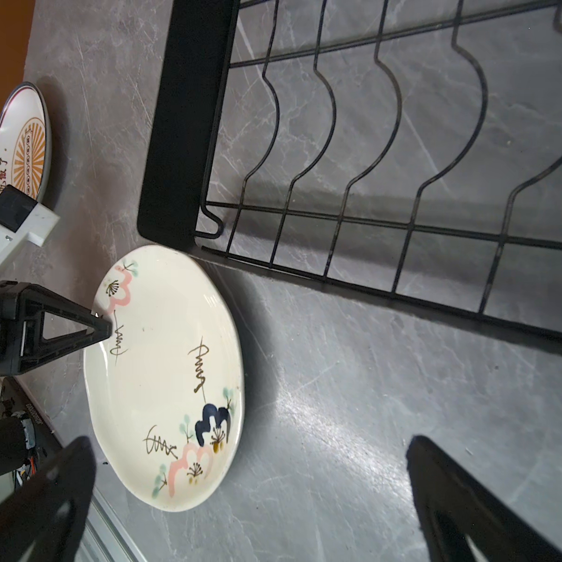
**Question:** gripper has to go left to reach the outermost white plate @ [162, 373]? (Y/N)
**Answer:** Y.

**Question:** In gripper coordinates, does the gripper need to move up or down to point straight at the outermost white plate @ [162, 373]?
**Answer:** down

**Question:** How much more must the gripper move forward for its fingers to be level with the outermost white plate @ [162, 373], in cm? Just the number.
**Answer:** 15.3

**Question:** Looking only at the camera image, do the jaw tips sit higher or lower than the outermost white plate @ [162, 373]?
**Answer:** Lower.

